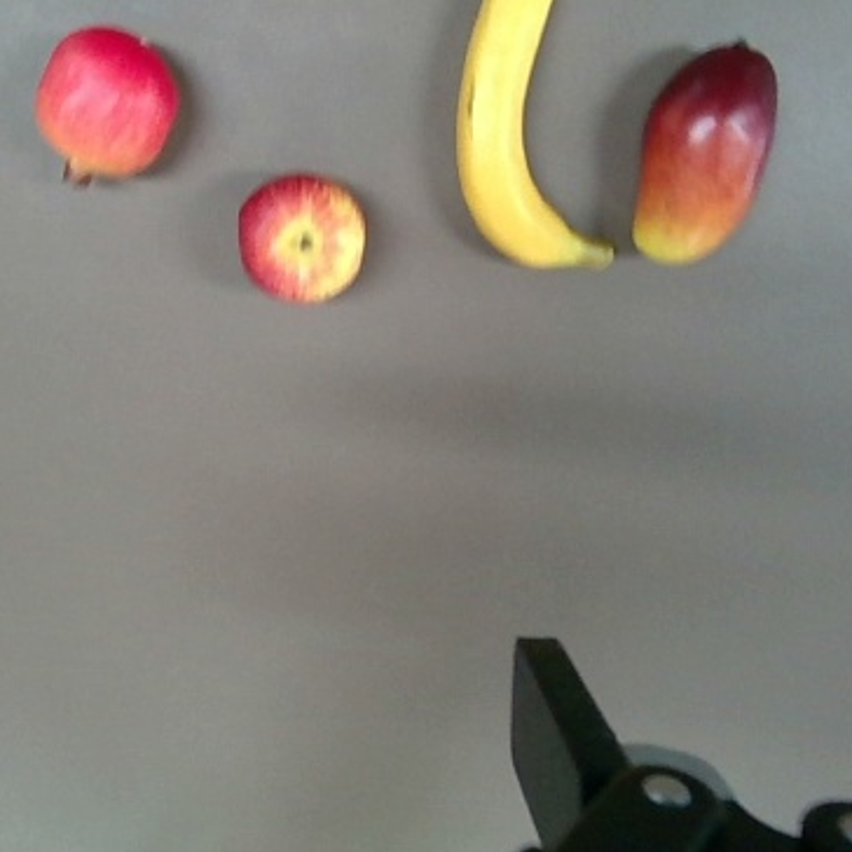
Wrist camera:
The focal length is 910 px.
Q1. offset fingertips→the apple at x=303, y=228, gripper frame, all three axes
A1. Looks like 1.0cm to the right, 9.5cm up and 33.7cm forward.

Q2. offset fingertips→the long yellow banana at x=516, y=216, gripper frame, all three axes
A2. Looks like 13.0cm to the right, 10.2cm up and 35.9cm forward.

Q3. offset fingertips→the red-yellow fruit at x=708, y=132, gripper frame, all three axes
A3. Looks like 22.5cm to the right, 14.6cm up and 33.0cm forward.

